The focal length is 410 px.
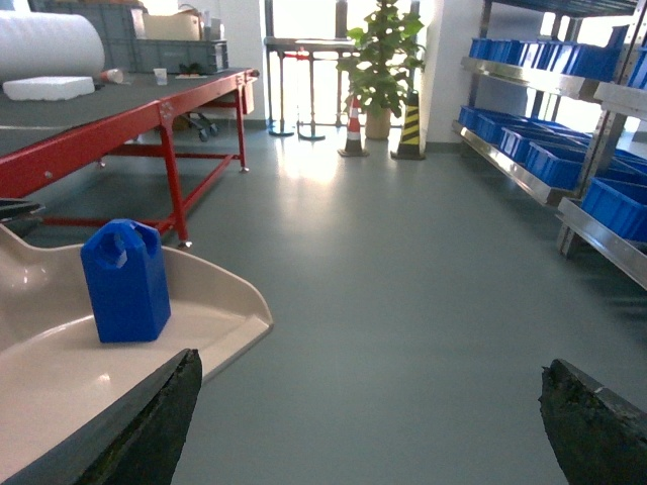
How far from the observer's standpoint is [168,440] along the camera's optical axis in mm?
81

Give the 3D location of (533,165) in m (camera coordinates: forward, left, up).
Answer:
(2.452, -1.223, 0.528)

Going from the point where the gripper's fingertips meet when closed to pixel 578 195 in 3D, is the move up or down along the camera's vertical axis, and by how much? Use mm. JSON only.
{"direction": "up", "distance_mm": 319}

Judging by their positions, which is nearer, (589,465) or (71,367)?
(589,465)

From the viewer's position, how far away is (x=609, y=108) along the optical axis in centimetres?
178.8

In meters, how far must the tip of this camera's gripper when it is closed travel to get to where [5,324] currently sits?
0.325

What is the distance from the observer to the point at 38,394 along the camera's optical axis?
0.265m

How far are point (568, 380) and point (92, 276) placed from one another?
31.1cm

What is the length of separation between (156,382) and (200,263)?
0.284 meters

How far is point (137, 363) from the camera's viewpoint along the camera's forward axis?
292 millimetres

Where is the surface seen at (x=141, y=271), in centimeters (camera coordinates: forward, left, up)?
(29.7, 14.1, -1.5)

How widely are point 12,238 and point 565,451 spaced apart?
397 mm

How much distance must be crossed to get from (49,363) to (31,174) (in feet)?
3.597

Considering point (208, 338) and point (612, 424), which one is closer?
point (612, 424)

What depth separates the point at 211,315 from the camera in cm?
34.1

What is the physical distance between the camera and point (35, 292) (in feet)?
1.048

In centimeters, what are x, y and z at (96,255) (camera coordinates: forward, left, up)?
(29.4, 17.3, -0.3)

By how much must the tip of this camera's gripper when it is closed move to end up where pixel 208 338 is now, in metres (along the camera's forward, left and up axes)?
(0.214, 0.106, -0.046)

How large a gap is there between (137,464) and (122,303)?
263 millimetres

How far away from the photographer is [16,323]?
1.003 feet

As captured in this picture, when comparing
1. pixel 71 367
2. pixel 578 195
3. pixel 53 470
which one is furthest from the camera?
pixel 578 195

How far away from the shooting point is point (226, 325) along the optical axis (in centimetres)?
33.1

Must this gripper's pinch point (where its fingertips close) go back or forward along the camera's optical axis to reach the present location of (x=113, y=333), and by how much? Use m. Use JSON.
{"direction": "forward", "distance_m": 0.209}

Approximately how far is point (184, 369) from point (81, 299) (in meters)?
0.305

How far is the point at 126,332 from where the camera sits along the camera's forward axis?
12.23 inches

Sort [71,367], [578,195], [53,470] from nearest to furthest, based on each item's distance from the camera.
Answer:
[53,470] < [71,367] < [578,195]

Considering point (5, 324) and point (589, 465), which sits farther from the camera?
point (5, 324)
